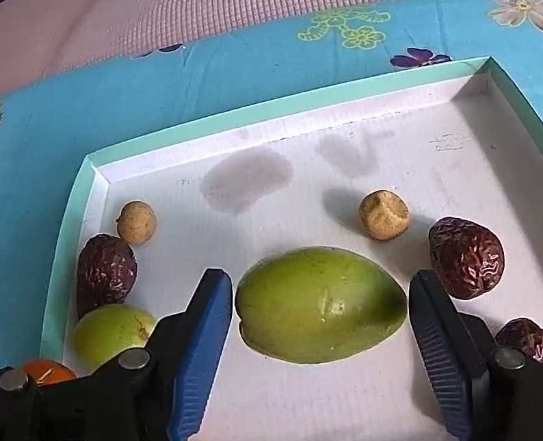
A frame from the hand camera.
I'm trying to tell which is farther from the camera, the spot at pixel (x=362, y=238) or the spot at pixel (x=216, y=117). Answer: The spot at pixel (x=216, y=117).
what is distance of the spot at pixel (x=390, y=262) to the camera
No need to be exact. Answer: 211 mm.
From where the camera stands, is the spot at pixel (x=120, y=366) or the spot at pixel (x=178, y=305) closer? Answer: The spot at pixel (x=120, y=366).
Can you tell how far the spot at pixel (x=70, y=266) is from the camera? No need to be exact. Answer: 246 mm.
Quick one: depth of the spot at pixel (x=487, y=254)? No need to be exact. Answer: 168 mm.
